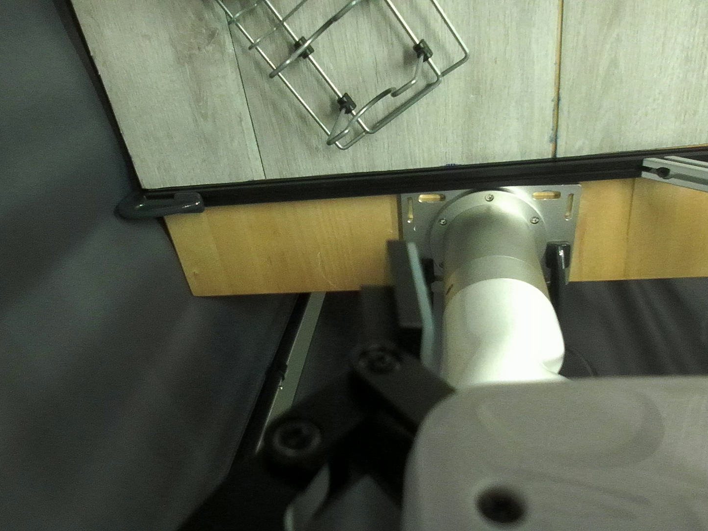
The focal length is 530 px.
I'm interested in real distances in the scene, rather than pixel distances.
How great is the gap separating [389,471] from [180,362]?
0.595 m

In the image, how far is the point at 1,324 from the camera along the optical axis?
17.14 inches

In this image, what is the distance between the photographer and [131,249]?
613 millimetres

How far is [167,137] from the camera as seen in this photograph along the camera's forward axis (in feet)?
1.947

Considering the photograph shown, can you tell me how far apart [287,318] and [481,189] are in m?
0.494

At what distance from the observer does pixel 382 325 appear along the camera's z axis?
121 millimetres

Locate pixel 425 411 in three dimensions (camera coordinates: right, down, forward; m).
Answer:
(0.012, 0.025, 0.089)

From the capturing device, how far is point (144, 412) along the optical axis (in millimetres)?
578

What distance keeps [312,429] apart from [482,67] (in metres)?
0.482

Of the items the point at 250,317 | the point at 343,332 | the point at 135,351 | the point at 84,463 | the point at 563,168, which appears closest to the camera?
the point at 84,463

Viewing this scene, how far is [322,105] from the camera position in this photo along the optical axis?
0.547 m

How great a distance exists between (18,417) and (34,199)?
19.6 centimetres

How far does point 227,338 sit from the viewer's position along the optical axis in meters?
0.770

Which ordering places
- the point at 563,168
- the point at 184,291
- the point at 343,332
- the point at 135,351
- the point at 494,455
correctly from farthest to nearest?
the point at 343,332 → the point at 184,291 → the point at 135,351 → the point at 563,168 → the point at 494,455

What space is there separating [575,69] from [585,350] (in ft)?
1.943

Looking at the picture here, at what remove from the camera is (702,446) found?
72mm

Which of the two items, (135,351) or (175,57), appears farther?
(135,351)

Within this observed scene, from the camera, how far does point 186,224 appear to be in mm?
657

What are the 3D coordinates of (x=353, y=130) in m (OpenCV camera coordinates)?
(-0.001, -0.142, 0.557)

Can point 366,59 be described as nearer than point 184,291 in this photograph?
Yes

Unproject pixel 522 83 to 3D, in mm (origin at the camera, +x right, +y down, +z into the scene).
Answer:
(161, -174, 508)

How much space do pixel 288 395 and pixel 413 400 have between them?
2.458 feet

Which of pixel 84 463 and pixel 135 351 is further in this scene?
pixel 135 351
